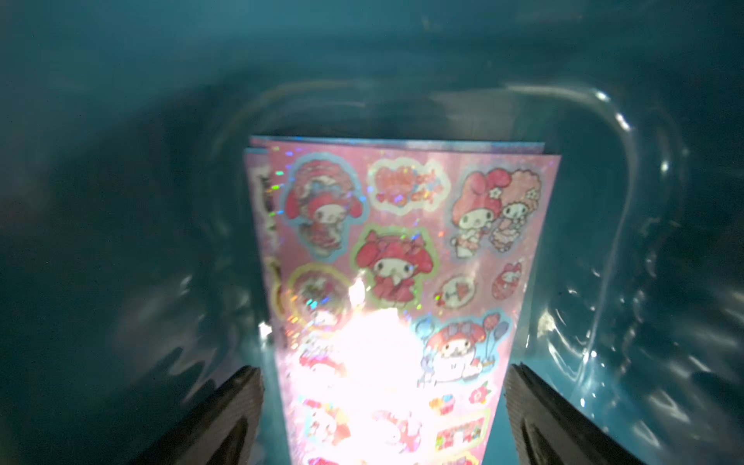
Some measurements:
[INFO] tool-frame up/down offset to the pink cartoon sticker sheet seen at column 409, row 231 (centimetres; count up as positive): +5.0
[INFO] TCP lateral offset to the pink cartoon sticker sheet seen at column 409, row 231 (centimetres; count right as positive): +0.9
